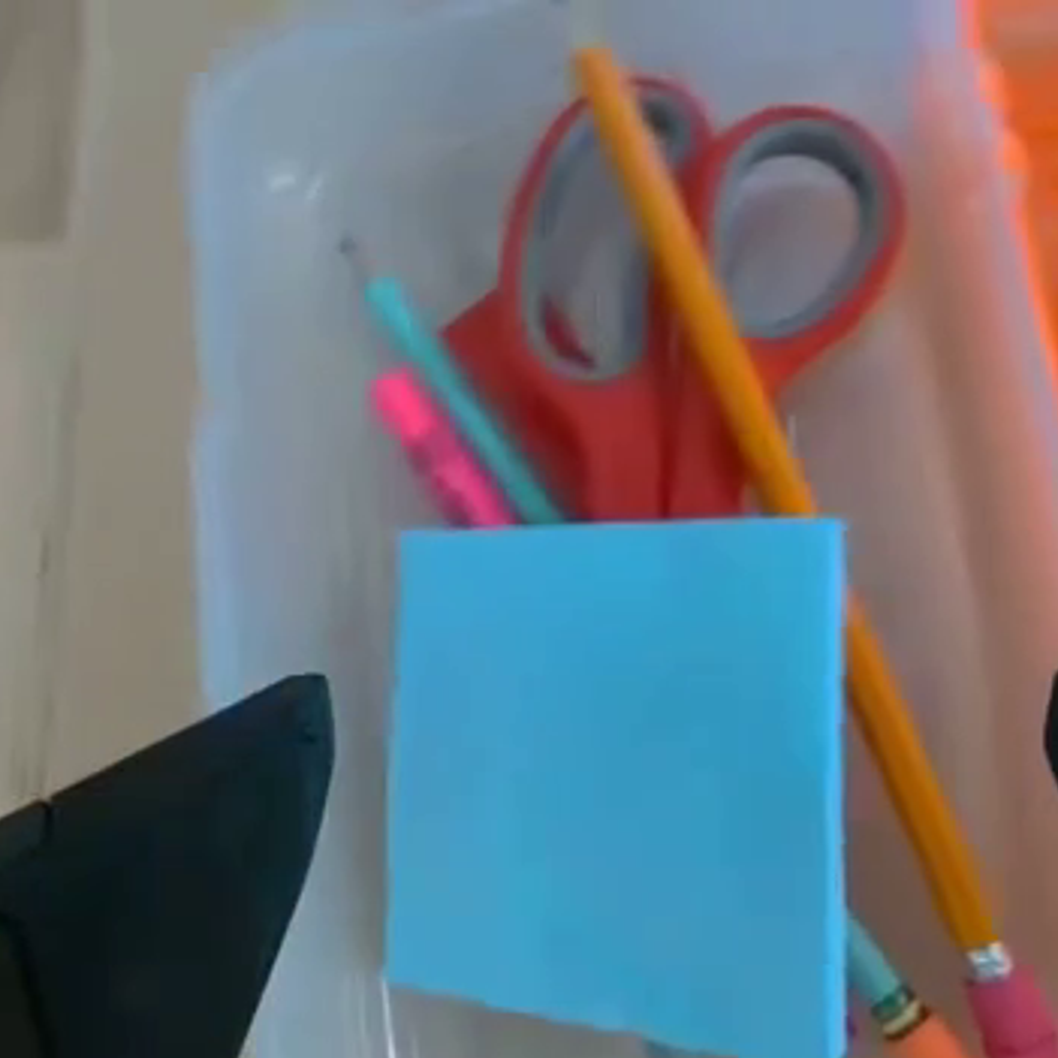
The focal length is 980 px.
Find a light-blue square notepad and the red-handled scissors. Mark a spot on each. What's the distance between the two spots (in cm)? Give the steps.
Light-blue square notepad: at (616, 694), depth ≈ 14.6 cm
Red-handled scissors: at (610, 417), depth ≈ 17.3 cm
Offset in the image plane ≈ 4.5 cm
Depth offset = 17.3 - 14.6 = 2.7 cm
Total distance = √(offset in the image plane² + depth offset²) = √(4.5² + 2.7²) = 5.2 cm
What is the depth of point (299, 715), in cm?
9.6
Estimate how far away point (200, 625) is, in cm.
18.6
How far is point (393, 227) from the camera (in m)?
0.200
